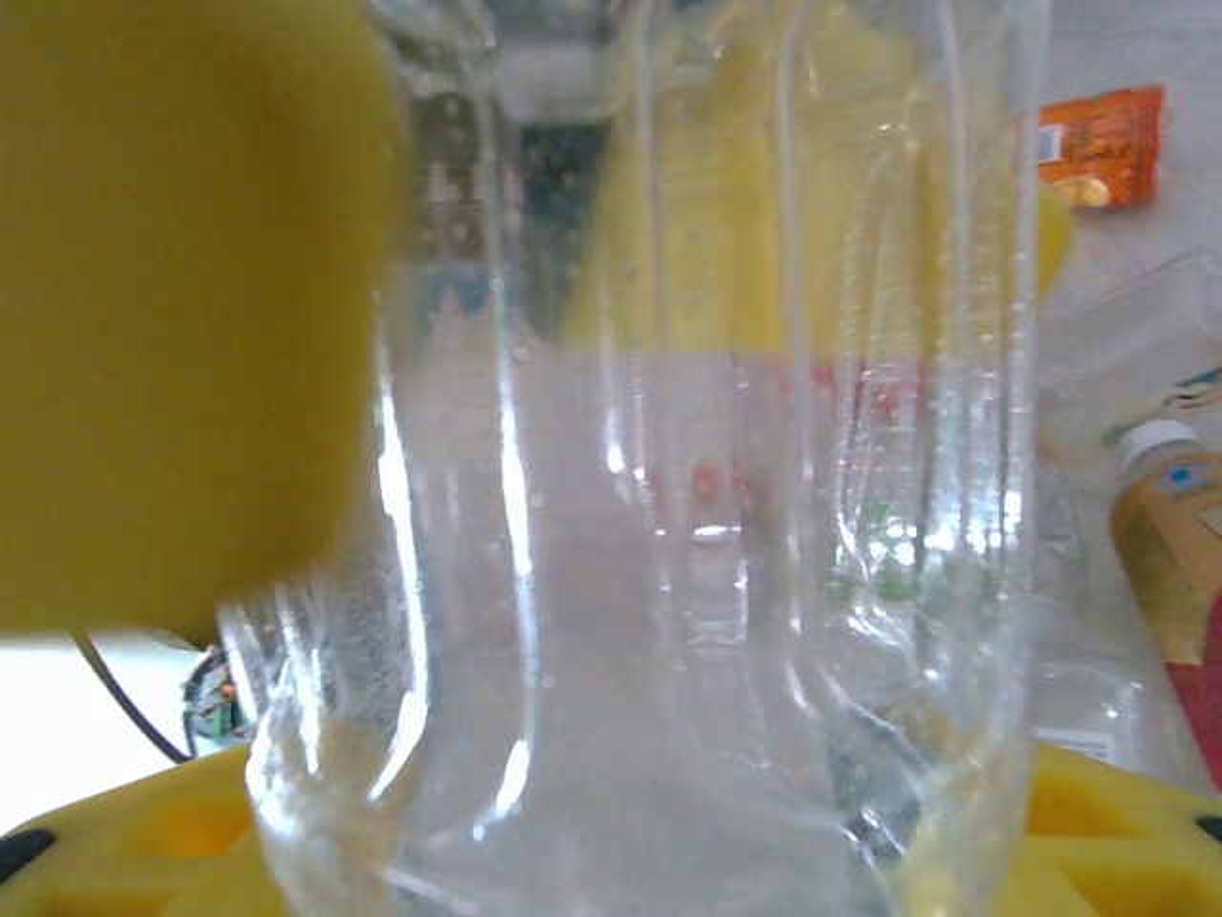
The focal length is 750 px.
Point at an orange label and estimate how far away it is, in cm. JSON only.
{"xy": [1100, 142], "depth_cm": 40.2}
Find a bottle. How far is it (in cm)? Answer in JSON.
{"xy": [1165, 526], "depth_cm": 27.6}
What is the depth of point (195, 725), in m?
0.536
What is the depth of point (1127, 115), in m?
0.395
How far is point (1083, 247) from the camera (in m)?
0.434
